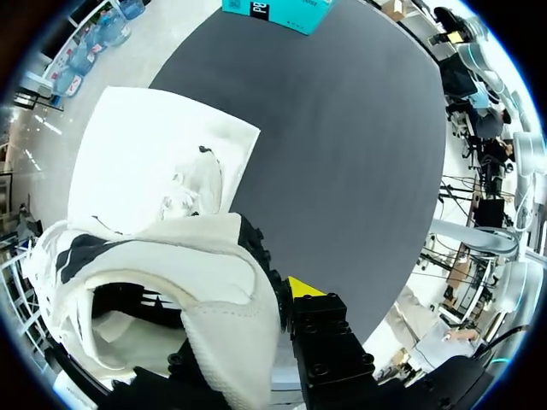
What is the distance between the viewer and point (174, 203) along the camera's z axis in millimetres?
270

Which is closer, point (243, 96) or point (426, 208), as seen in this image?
point (243, 96)

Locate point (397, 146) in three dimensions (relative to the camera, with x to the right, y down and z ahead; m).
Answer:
(0.366, -0.184, 0.413)

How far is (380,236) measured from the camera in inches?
17.30

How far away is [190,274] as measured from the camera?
0.069m

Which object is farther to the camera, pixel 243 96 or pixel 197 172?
pixel 243 96

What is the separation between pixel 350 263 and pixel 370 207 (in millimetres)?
157

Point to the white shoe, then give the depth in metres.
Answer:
(184, 286), 0.064 metres

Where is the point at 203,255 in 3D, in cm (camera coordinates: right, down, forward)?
(-3.2, 2.2, 7.9)

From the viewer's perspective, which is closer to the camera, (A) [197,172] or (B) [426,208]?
(A) [197,172]

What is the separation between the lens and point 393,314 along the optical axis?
111.7 centimetres

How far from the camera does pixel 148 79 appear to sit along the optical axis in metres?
0.279

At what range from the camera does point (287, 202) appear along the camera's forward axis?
0.379 meters

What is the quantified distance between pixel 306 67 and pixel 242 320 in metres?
0.495

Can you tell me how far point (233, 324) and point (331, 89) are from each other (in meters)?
0.484

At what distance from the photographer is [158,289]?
0.063m

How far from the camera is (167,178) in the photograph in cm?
26.9

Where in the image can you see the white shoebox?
(128, 141)
